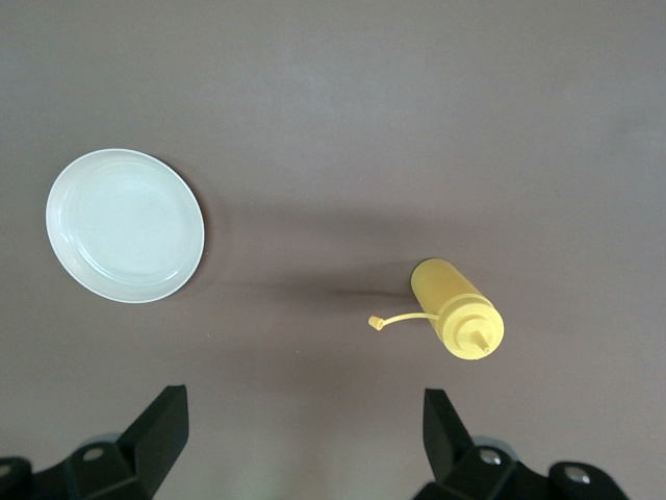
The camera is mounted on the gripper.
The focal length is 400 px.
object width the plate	20.0 centimetres
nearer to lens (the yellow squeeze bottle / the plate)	the yellow squeeze bottle
